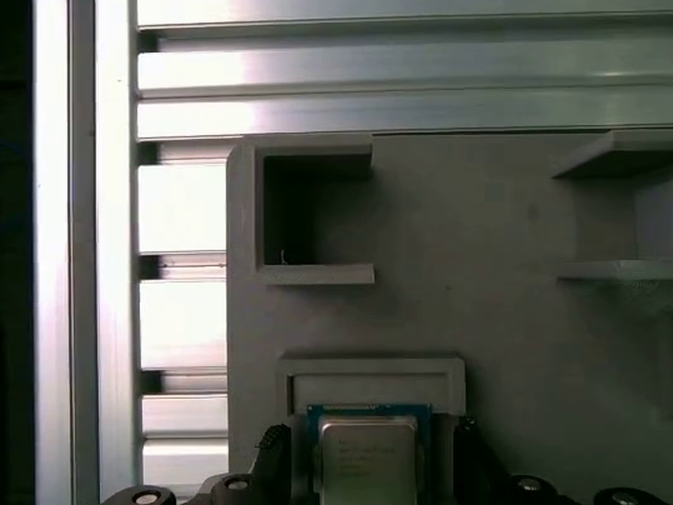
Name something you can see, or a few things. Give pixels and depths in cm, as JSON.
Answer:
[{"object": "cpu", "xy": [367, 470], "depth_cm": 14.8}]

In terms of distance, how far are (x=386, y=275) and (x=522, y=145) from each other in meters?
0.06

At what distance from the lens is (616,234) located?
0.16 meters

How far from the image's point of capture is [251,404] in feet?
0.54

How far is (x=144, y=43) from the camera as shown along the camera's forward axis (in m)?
0.18

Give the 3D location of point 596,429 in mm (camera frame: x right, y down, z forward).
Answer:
(85, 58, 159)

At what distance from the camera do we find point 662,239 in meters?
0.15

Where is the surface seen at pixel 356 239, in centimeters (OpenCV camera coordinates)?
(0.7, -0.4, 16.4)

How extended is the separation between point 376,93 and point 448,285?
71 mm

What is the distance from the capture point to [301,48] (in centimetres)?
17.5

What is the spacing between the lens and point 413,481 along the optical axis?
148mm

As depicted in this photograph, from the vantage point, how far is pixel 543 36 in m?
0.17

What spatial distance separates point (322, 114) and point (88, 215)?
0.297ft

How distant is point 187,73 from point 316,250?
79 mm

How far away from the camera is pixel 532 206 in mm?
162
